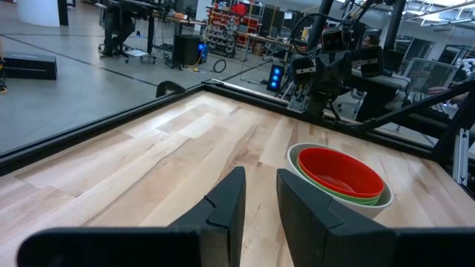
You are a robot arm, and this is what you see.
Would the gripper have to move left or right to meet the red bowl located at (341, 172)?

right

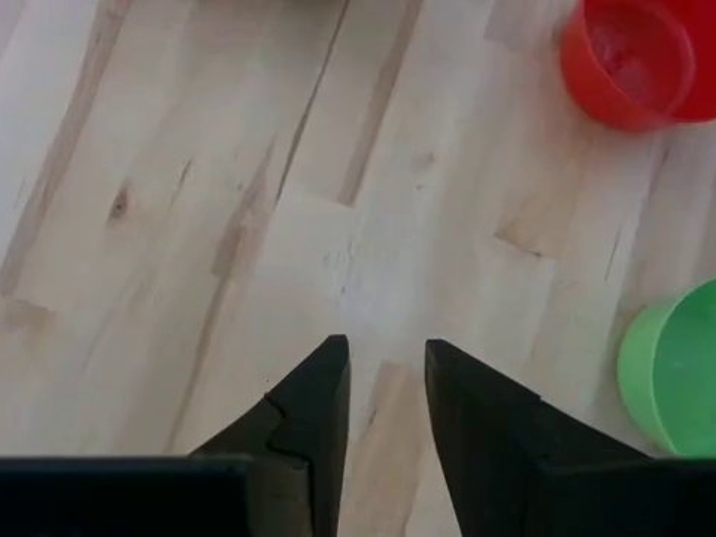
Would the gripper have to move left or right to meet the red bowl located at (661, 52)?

right

